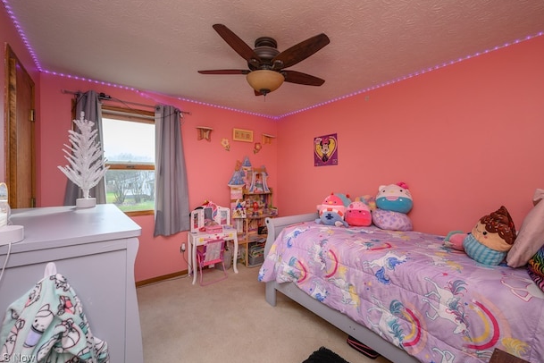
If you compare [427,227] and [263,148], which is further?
[263,148]

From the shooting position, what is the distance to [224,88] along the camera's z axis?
2.78m

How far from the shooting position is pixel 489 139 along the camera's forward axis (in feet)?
6.48

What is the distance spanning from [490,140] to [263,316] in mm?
2525

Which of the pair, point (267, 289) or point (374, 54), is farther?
point (267, 289)

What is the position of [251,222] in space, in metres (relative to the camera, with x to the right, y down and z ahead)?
(-0.33, 0.65, 3.75)

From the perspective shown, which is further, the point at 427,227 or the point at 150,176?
the point at 150,176

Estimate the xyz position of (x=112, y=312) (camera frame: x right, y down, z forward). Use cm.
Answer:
(-57, 47, 85)

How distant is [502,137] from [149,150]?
3.64m

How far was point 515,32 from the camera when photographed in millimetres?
1707

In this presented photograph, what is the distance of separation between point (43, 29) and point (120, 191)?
5.66ft

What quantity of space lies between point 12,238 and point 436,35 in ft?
8.48

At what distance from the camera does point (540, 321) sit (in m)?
1.05

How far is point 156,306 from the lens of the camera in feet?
7.96

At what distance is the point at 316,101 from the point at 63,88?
293 centimetres

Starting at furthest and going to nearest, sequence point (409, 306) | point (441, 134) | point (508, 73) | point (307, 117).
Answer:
point (307, 117) > point (441, 134) > point (508, 73) > point (409, 306)

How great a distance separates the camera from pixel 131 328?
0.88 meters

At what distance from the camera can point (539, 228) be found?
1227 millimetres

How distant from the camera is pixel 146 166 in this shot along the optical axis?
2997 mm

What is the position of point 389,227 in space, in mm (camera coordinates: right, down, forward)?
(1196, 466, 2394)

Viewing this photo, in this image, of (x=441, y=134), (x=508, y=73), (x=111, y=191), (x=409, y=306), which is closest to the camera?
(x=409, y=306)

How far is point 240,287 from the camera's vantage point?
2833 mm

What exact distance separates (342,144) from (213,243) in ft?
7.05
